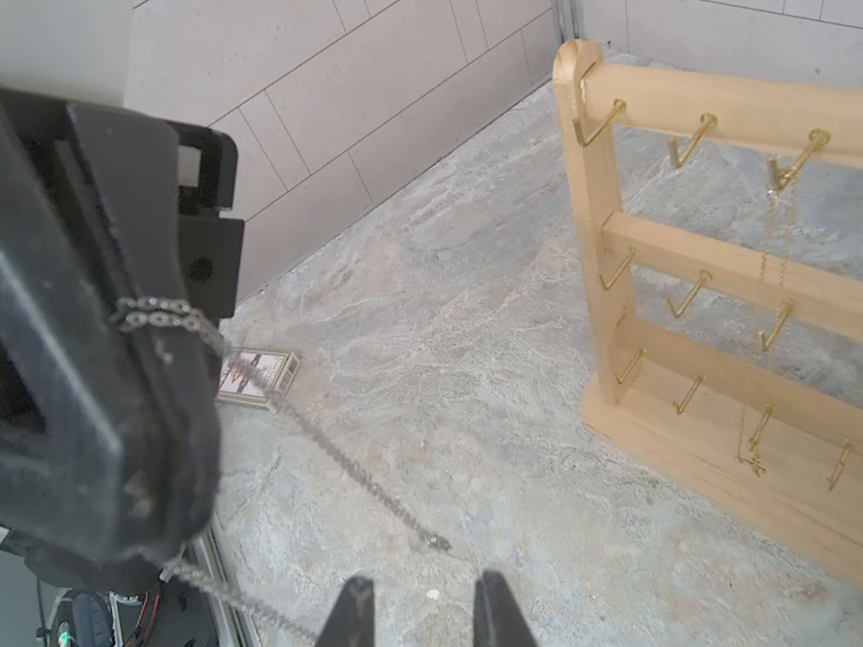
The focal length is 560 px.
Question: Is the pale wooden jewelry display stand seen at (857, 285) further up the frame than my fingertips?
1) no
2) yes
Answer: 2

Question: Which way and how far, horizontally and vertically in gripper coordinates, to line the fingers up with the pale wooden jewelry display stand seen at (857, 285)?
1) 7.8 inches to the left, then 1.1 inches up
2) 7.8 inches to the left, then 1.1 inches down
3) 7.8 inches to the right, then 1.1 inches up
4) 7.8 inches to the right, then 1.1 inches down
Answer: 4

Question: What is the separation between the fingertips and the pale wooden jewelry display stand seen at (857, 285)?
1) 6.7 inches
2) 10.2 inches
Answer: 2

